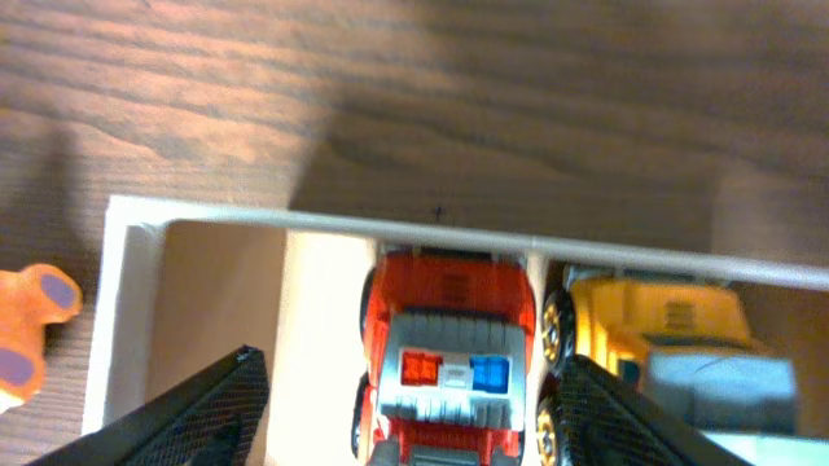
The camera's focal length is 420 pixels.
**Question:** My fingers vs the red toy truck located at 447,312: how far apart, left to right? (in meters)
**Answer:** Measured left/right from the fingertips, the red toy truck located at 447,312 sits 0.010 meters to the right.

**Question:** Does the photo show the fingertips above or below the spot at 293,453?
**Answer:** In the photo, the fingertips are above the spot at 293,453.

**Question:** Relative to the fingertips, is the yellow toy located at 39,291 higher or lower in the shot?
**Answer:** In the shot, the yellow toy located at 39,291 appears higher than the fingertips.

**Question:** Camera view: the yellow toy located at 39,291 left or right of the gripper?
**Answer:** Measured against the claw, the yellow toy located at 39,291 lies left.

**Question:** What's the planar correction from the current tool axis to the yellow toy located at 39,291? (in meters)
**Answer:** To center the yellow toy located at 39,291 on the tool axis, the gripper moves 0.150 meters to the left and 0.021 meters down.

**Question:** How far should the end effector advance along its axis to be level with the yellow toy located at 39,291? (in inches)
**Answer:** The along-axis distance from the fingertips to the yellow toy located at 39,291 works out to 2.7 inches.

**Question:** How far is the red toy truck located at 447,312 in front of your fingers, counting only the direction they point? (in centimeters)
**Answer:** The forward distance from the fingertips along the gripper's pointing direction to the red toy truck located at 447,312 is 2.7 centimeters.

